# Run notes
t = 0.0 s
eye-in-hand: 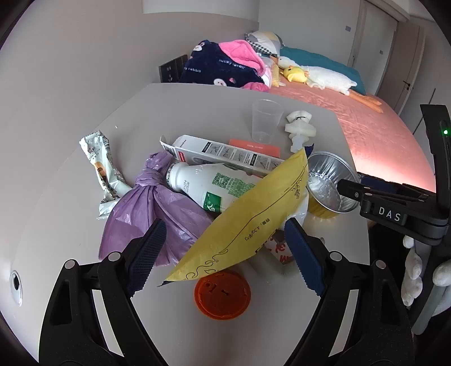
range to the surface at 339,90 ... 46 inches
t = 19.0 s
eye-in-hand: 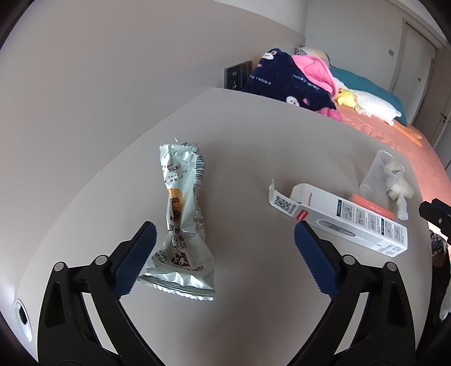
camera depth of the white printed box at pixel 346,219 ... 5 inches
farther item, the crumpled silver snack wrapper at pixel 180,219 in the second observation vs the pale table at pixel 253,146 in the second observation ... the pale table
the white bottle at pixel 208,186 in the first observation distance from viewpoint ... 6 inches
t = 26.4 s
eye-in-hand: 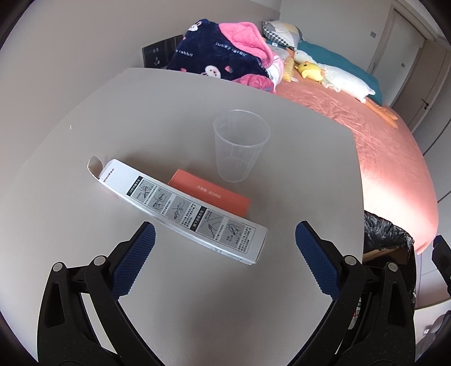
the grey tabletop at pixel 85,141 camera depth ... 7 inches
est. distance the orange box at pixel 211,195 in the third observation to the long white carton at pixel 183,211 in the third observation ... 1 inch
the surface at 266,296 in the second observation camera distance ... 4 inches
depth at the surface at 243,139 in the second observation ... 9 inches
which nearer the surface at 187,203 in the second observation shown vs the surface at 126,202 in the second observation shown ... the surface at 187,203 in the second observation shown
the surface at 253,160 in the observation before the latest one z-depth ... 8 inches
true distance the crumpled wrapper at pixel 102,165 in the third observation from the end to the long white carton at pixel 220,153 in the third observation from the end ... 6 inches
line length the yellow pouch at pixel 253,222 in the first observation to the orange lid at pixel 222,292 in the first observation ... 2 inches
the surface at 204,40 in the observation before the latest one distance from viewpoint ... 10 inches
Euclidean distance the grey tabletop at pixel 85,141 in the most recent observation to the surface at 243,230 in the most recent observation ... 9 inches
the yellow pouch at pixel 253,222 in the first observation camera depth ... 4 inches
